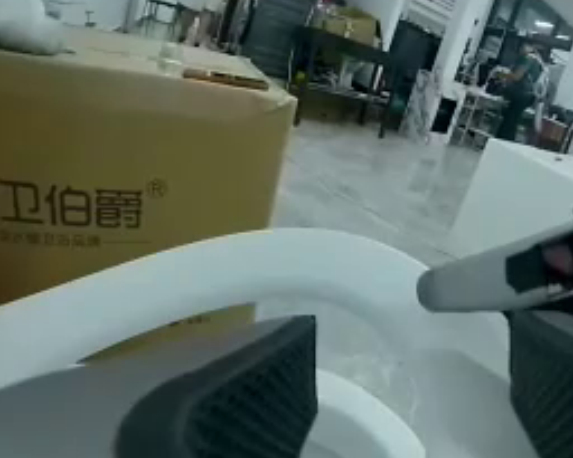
From the viewpoint of this photo, the surface at x=504, y=264 is 14 cm away.
The estimated depth of the surface at x=511, y=150 from the camera is 134 cm.
Of the two, the surface at x=316, y=70 and the surface at x=260, y=164, the one nearest the camera is the surface at x=260, y=164.
From the camera's viewpoint, the farther of the surface at x=345, y=186 and the surface at x=453, y=173 is the surface at x=453, y=173.
Between the surface at x=504, y=264 and the surface at x=274, y=121, the distance is 55 cm.
As the crow flies, the surface at x=316, y=70 to the surface at x=511, y=150 is 249 cm.
Going straight from the surface at x=260, y=164 to the surface at x=345, y=186 covers 143 cm.
